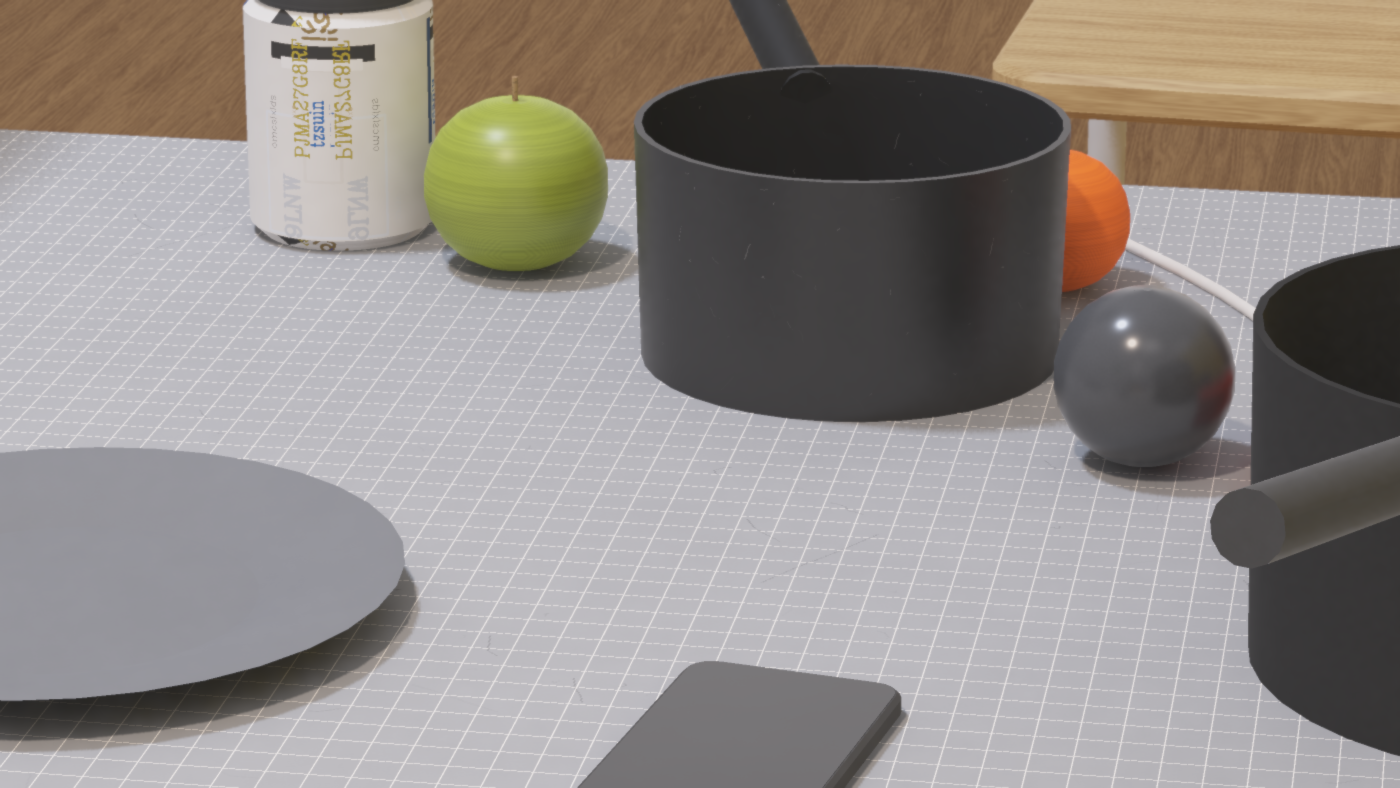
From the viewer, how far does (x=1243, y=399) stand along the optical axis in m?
1.710

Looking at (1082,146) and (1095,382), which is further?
(1082,146)

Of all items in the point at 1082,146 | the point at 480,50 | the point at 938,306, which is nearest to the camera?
the point at 938,306

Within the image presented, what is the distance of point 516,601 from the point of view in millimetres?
1513

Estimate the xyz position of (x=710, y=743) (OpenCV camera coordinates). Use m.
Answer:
(0.003, 0.108, 1.379)

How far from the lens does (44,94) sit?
4.576 metres

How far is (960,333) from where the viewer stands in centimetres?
168.3

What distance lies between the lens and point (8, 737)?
55.26 inches

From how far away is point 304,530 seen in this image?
5.068ft

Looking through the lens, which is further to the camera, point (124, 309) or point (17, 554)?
point (124, 309)

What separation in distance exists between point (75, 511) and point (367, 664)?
0.167m

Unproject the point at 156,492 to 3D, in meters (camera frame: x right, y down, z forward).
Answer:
(-0.193, 0.035, 1.582)

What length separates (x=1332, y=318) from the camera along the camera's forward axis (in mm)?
1500

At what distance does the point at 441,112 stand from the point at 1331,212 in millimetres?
2632

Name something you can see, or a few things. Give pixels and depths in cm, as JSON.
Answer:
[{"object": "ball", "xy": [1144, 376], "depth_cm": 160.0}]

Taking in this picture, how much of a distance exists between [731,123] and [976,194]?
6.55 inches

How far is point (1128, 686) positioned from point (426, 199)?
0.512 metres

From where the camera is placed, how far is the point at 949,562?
60.93 inches
